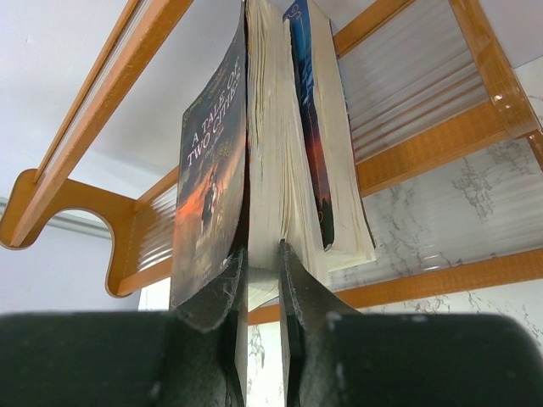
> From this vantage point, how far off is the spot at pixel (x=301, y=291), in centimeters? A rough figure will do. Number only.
9
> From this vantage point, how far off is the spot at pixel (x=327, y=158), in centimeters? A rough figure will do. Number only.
19
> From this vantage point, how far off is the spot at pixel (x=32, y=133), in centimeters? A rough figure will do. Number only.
44
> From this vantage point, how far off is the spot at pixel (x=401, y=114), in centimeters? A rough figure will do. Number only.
20
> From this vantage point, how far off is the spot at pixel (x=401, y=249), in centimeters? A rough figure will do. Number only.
34
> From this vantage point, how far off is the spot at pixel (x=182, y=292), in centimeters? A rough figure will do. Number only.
21
